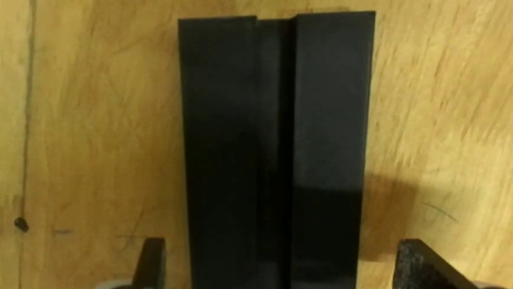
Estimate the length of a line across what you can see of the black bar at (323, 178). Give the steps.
Actual size ≈ 2.5 cm
Opposite edges: (292, 178), (363, 179)
Apparent size = √((363 − 292)² + (179 − 178)²) = 71 px
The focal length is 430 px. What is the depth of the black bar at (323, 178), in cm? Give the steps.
Depth = focal length × actual size / apparent size = 430 × 2.5 / 71 = 15.1 cm
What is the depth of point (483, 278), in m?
0.18
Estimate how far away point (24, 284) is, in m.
0.18
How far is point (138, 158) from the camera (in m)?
0.17
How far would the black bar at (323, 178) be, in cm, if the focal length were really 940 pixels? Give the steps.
Depth = focal length × actual size / apparent size = 940 × 2.5 / 71 = 33.1 cm
